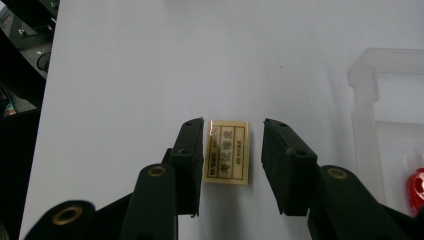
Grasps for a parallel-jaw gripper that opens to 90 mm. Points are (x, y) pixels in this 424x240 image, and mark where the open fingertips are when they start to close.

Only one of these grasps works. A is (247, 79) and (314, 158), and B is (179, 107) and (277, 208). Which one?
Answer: B

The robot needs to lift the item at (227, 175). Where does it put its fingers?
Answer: [[186, 151], [267, 154]]

